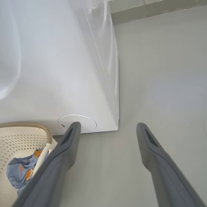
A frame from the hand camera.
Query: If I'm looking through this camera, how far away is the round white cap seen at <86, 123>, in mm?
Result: About 394 mm.
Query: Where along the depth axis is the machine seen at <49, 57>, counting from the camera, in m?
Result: Close to 0.224 m.
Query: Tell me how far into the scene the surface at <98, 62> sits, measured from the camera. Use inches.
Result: Close to 10.2 in.
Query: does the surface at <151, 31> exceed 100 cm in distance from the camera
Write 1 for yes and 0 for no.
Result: 0
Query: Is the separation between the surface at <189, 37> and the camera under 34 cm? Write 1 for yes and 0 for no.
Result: 0
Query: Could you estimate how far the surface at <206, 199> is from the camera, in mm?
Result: Its depth is about 290 mm.
